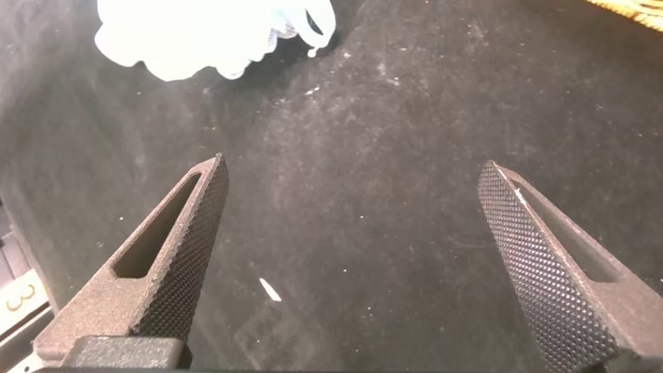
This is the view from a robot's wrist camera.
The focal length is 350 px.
The segment joining the surface at (403,47) and the surface at (71,282) has a length of 14.4 inches.
In the real scene, the surface at (206,225) and the surface at (185,53) are separated by 7.3 inches, point to point.
From the lens, the surface at (233,313) is about 10.0 inches away.
In the real scene, the surface at (653,214) and the surface at (72,357) are separated by 9.2 inches, point to point.
The z-distance from the camera to the surface at (653,214) is 6.7 inches.
The surface at (185,53) and the surface at (72,357) differ in depth, and the closer of them is the surface at (72,357).
From the lens, the surface at (71,282) is about 13.0 inches away.
The distance from the camera to the surface at (403,47) is 9.3 inches.
